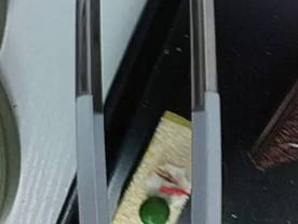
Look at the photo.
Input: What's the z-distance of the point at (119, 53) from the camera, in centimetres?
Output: 20.2 centimetres
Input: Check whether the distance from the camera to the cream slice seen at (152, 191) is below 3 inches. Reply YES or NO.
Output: NO
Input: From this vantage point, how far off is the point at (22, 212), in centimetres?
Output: 21.6 centimetres
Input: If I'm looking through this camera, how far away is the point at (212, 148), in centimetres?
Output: 8.0 centimetres
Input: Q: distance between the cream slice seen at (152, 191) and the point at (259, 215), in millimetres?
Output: 76 millimetres
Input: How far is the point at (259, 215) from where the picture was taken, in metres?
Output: 0.206 metres
